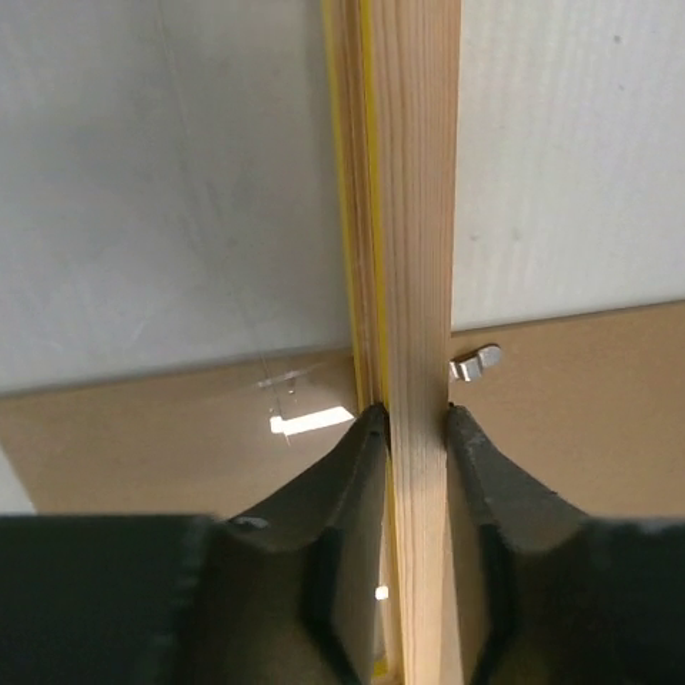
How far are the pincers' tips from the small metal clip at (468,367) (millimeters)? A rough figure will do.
27 mm
